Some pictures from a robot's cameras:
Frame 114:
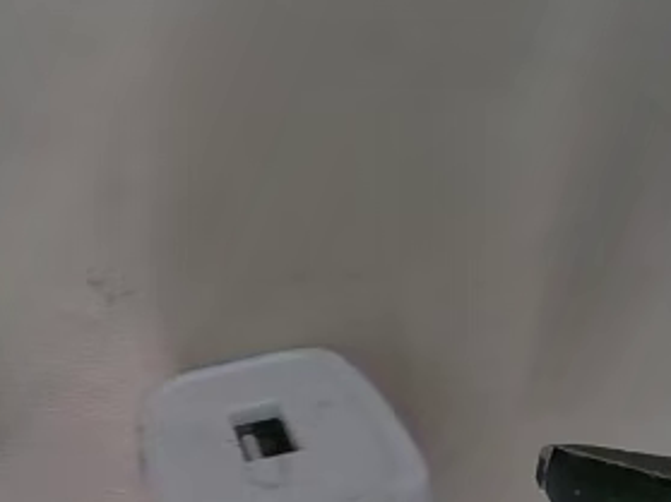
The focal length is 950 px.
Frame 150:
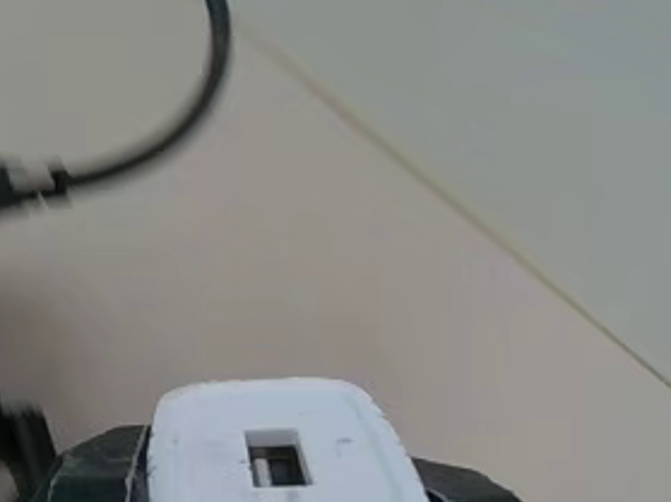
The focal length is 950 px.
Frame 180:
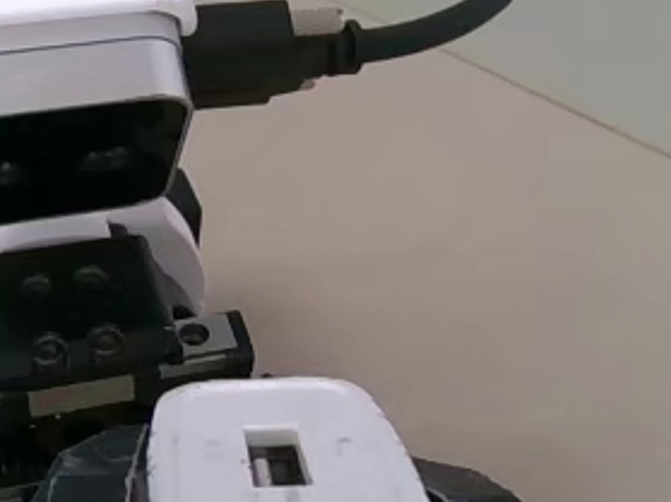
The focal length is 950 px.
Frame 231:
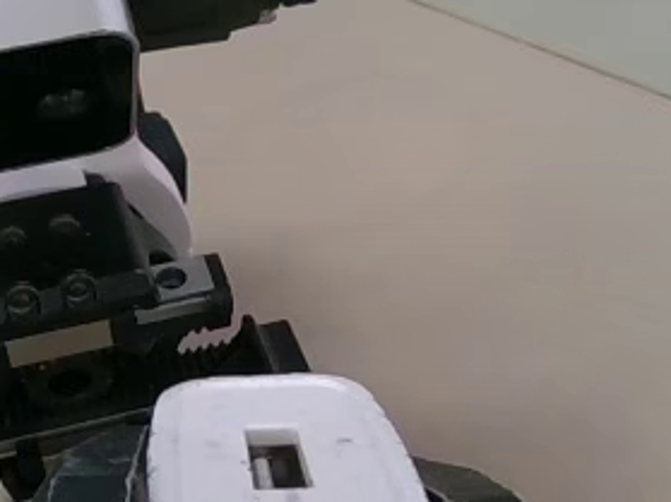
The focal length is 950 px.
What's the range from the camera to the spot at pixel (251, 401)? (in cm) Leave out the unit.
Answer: 8.7
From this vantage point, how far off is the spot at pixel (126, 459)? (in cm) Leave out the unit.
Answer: 7.9
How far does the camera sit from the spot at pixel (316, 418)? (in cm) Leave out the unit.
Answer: 8.5
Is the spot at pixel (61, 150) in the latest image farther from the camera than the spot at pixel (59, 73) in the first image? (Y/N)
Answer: Y
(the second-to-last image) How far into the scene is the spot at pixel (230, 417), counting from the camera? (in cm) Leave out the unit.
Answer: 8.5
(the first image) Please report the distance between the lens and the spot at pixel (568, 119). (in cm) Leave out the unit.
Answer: 11.0
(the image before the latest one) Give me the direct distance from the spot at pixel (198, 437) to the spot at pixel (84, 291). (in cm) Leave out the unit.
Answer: 9.5
